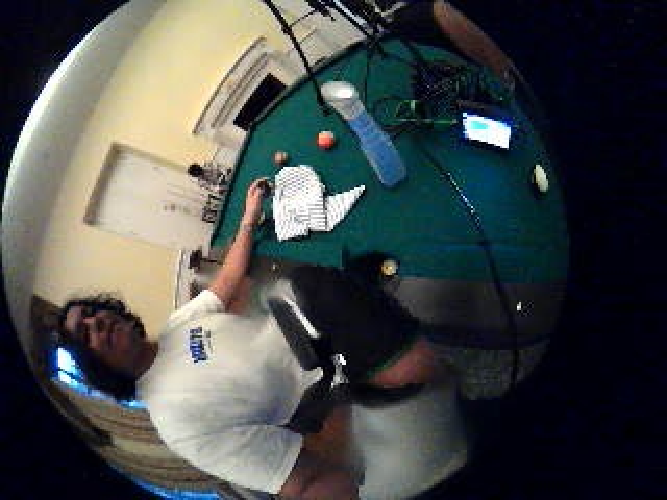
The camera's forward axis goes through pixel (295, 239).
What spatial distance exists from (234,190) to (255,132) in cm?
64.2

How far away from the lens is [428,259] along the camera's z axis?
9.27 inches

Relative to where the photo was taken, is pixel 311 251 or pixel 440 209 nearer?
pixel 440 209

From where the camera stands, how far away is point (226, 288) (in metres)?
0.545

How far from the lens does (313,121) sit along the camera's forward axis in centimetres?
62.2

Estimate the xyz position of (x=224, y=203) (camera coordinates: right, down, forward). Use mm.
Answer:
(-556, -282, 1176)

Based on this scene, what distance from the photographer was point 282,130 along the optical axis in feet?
2.787

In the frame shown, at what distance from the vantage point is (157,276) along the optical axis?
6.785 feet

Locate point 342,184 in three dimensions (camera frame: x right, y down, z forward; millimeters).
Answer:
(130, -152, 423)

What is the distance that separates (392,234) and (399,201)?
0.246 ft

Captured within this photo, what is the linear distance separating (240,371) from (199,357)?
0.106 m

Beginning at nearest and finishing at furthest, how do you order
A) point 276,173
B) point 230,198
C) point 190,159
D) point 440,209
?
point 440,209, point 276,173, point 230,198, point 190,159

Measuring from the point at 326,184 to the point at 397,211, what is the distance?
0.233 m

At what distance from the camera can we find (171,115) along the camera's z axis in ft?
6.843

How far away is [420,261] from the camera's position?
0.246 meters

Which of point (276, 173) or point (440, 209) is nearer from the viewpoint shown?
point (440, 209)

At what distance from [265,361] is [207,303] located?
0.306 meters

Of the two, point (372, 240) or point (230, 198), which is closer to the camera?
point (372, 240)

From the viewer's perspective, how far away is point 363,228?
0.349 m

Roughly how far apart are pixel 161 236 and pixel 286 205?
3.022 meters

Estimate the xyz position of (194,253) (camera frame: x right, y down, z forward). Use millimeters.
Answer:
(-1691, 235, 2430)

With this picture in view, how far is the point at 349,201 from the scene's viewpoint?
14.85 inches

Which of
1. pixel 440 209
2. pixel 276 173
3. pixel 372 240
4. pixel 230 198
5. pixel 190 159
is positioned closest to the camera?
pixel 440 209
